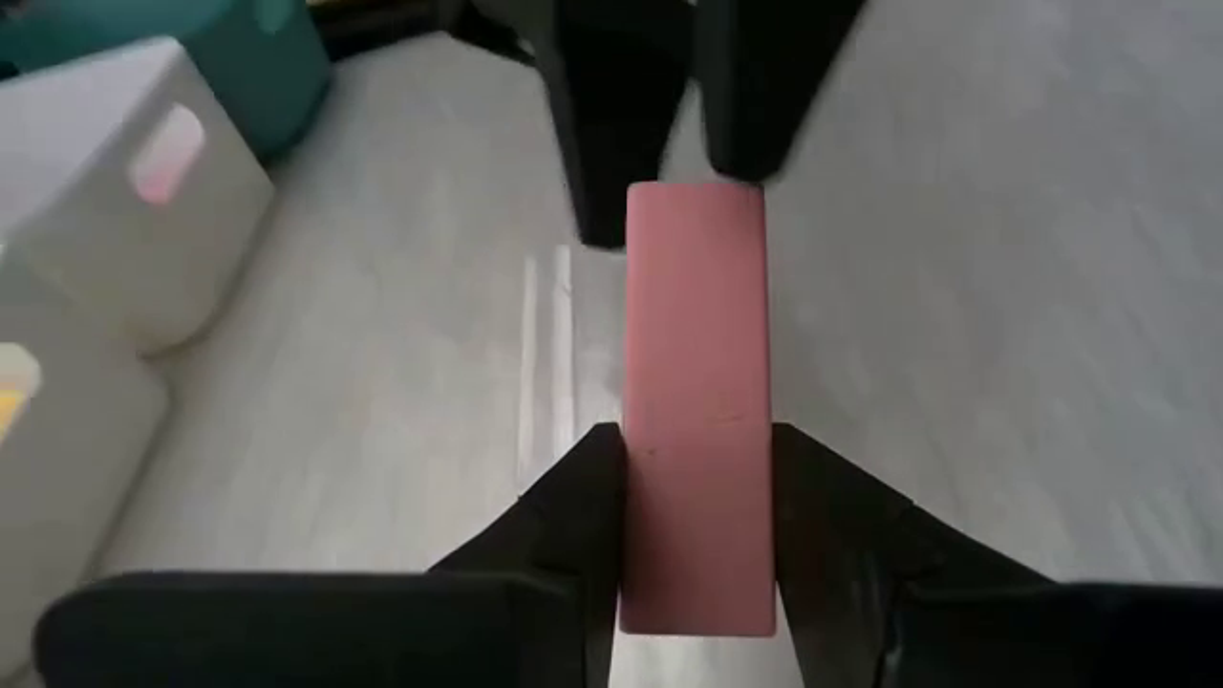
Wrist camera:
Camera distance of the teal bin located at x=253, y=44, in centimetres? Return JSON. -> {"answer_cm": 33.1}
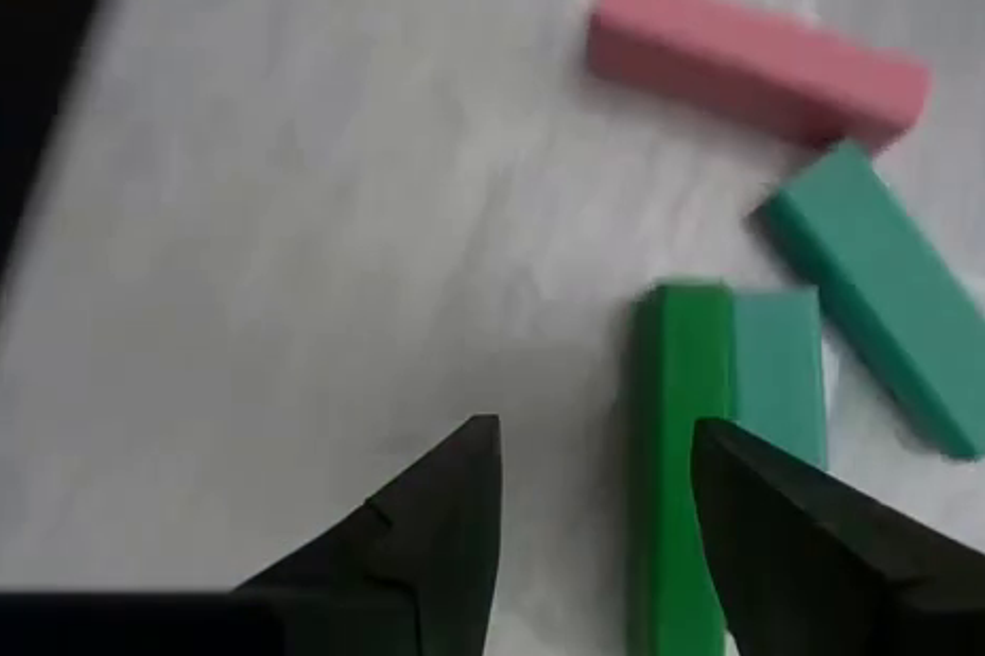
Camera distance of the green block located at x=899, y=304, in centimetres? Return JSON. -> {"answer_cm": 15.3}
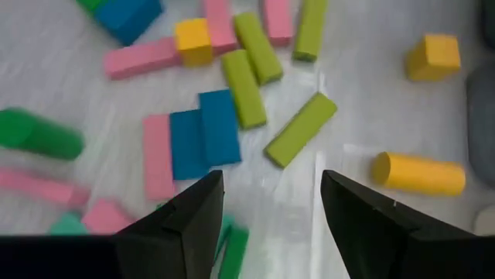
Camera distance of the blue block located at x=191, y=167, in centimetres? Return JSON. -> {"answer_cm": 21.8}
